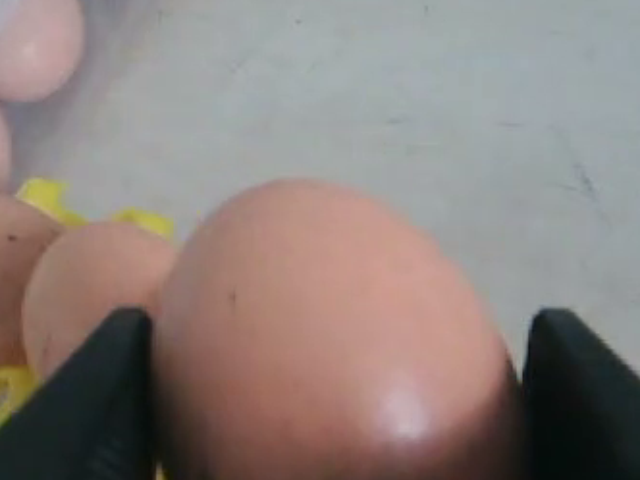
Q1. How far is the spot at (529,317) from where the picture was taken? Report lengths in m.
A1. The z-distance from the camera to the spot at (529,317) is 0.239 meters.

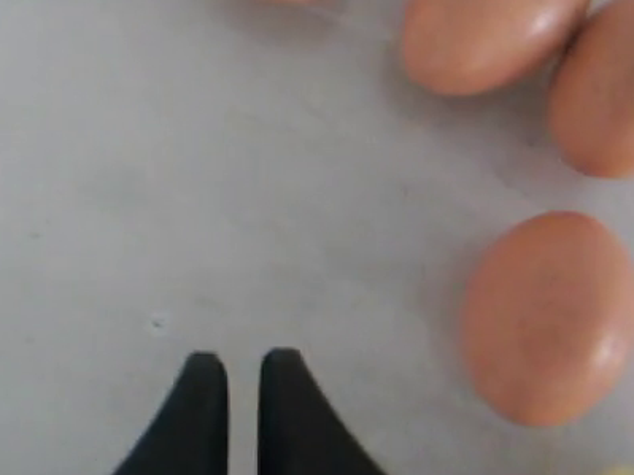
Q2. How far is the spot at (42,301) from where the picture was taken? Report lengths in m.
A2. The z-distance from the camera to the spot at (42,301) is 0.240 meters.

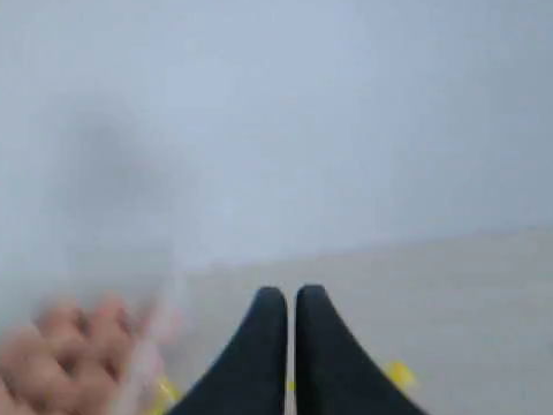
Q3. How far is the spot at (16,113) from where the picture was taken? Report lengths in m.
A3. The z-distance from the camera to the spot at (16,113) is 0.705 meters.

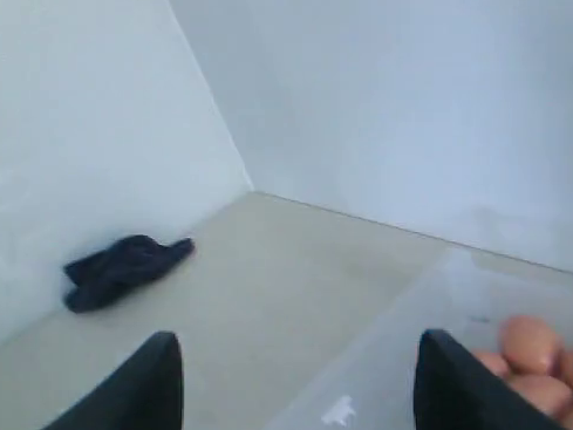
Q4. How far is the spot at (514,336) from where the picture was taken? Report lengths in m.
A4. The z-distance from the camera to the spot at (514,336) is 0.422 meters.

